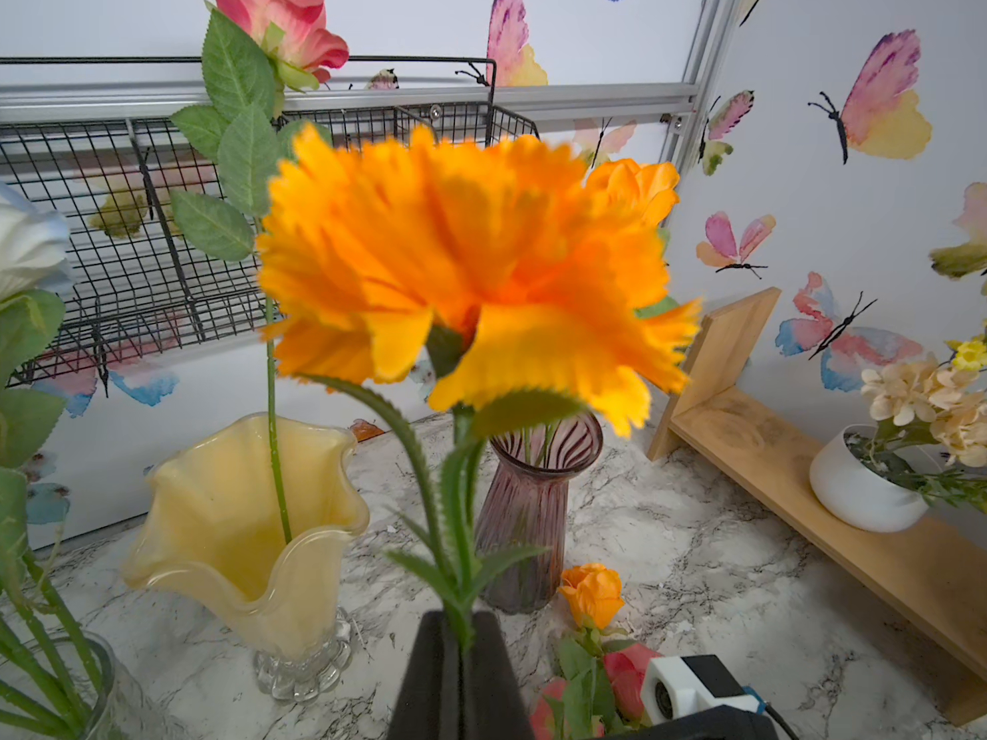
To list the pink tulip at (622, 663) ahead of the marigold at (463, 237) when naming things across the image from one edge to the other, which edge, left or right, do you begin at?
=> right
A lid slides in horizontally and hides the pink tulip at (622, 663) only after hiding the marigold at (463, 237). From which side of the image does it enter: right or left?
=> left
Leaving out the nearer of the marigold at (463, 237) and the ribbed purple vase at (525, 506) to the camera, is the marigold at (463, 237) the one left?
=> no
